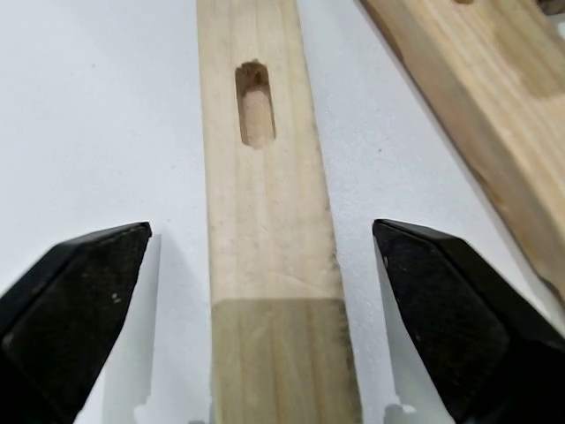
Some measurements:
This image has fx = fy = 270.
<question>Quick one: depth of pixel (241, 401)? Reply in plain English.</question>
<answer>Close to 70 mm.</answer>
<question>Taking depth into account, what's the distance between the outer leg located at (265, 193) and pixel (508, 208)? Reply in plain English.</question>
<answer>About 86 mm apart.</answer>
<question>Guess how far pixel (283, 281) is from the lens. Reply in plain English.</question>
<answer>About 75 mm from the camera.</answer>
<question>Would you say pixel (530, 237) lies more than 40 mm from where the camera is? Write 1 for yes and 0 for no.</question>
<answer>1</answer>
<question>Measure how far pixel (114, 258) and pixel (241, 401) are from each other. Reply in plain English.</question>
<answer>I'd say 55 mm.</answer>
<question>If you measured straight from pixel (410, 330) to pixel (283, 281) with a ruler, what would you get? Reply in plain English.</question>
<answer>They're about 40 mm apart.</answer>
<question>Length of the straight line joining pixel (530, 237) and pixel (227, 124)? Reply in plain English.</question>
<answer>About 109 mm.</answer>
